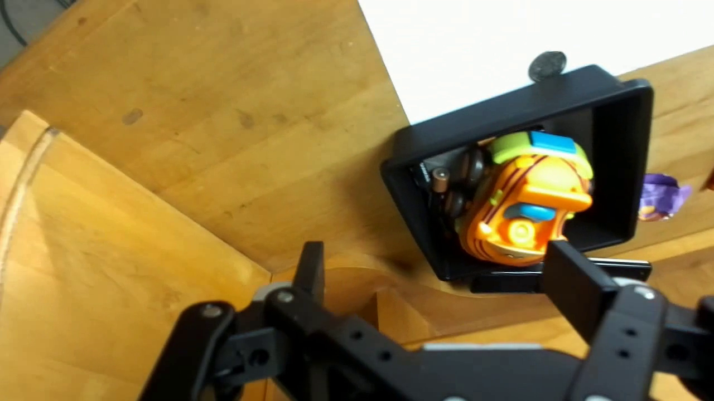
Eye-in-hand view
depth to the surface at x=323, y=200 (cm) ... 37.4
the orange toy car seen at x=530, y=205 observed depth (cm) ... 28.8
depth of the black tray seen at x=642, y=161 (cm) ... 27.6
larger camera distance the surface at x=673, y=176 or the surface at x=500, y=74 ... surface at x=673, y=176
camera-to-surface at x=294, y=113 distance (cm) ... 30.3
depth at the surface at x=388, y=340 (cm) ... 9.0
